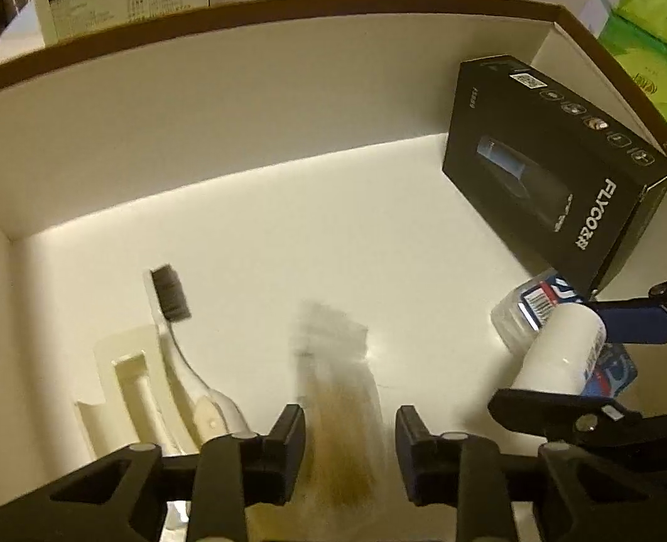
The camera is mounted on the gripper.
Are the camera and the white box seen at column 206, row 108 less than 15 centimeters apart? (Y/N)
N
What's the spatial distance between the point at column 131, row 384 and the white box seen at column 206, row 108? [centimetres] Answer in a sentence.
They're about 13.4 centimeters apart.
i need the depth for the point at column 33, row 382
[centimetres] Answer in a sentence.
Its depth is about 19.6 centimeters.
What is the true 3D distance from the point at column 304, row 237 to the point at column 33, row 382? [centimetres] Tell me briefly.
Best guess: 16.5 centimeters.
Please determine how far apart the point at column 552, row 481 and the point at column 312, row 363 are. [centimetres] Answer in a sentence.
The distance is about 15.8 centimeters.
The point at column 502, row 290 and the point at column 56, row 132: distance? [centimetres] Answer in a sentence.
I'd say 25.2 centimeters.
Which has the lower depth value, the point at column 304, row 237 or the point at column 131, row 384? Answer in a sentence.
The closer one is the point at column 131, row 384.
